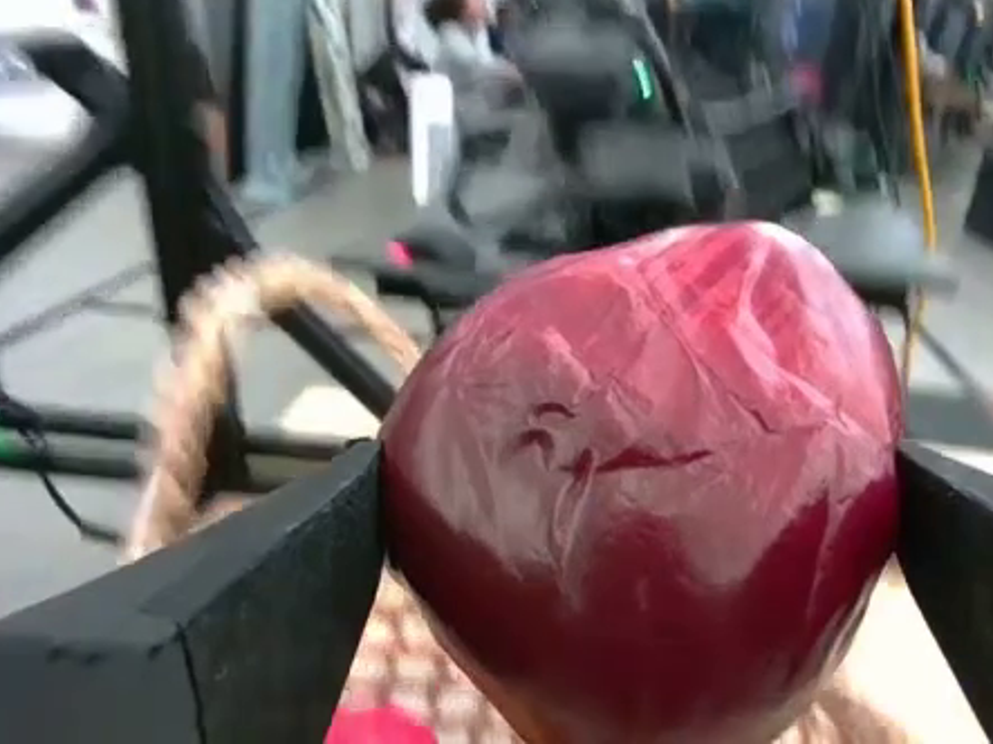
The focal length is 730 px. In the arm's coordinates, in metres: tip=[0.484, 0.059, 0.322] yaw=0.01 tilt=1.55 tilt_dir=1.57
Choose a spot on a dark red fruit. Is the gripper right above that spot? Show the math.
Dark red fruit: pixel (637, 476)
Where the gripper would land: (651, 469)
Gap right in the picture ≈ -0.005 m
Gap up in the picture ≈ -0.022 m
Picture right, in the arm's axes = (cos(yaw), sin(yaw)) = (cos(0.01), sin(0.01)) = (1.000, 0.010)
Picture up, in the arm's axes = (-sin(yaw), cos(yaw)) = (-0.010, 1.000)
Move = gap right · picture right + gap up · picture up = -0.005 · (1.000, 0.010) + (-0.022) · (-0.010, 1.000) = (-0.005, -0.022) m
New position = tip + move = (0.484, 0.059) + (-0.005, -0.022) = (0.479, 0.037) m
Distance to move = √((-0.005)² + (-0.022)²) = 0.023 m
Lined up (within 0.02 m)? 0.023 ≥ 0.02, so no
